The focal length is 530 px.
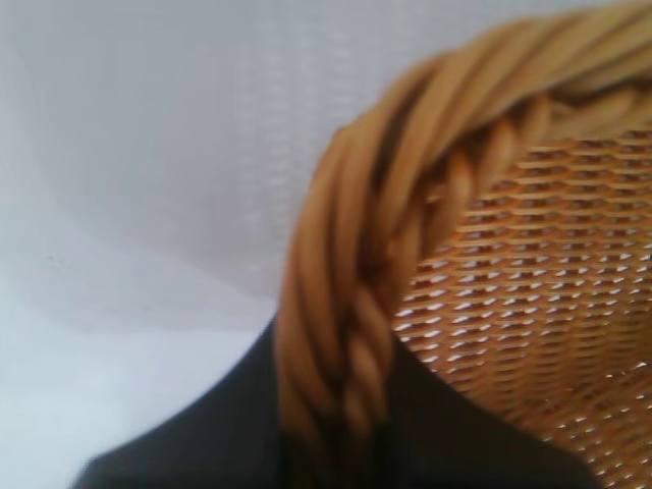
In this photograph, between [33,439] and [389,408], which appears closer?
[389,408]

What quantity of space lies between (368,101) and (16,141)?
0.416ft

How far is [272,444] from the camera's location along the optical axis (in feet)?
0.209

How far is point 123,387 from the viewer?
227 mm

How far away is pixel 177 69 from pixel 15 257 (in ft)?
0.294

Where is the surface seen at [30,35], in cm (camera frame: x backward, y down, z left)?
(-16.7, -6.1, 9.5)

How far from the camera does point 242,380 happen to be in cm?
8.4

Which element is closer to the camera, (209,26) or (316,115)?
(209,26)

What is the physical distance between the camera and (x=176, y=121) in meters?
0.191

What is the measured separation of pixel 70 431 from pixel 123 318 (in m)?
0.059

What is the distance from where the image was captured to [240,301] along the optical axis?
0.229 meters

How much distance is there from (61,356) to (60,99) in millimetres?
102

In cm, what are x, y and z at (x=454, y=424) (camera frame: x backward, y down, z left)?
(-6.9, 2.5, -1.6)

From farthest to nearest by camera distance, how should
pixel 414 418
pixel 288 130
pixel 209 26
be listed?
pixel 288 130 → pixel 209 26 → pixel 414 418

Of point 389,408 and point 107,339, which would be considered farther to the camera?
point 107,339

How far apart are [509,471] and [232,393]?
0.042m

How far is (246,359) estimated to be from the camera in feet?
0.302

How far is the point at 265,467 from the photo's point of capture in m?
0.057

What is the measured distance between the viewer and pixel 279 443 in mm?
67

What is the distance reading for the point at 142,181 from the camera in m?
0.196

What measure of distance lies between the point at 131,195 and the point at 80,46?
0.053m

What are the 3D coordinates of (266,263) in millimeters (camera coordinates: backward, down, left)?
(-226, 14, 28)

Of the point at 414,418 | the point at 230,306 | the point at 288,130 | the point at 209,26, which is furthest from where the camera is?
the point at 230,306
